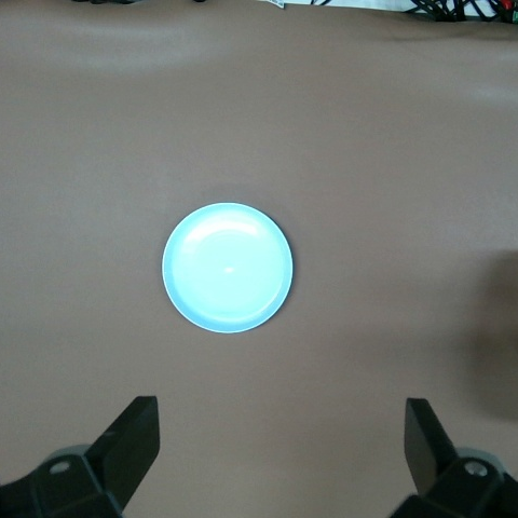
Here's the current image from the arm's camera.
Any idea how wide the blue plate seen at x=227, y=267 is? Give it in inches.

My estimate is 7.4 in.

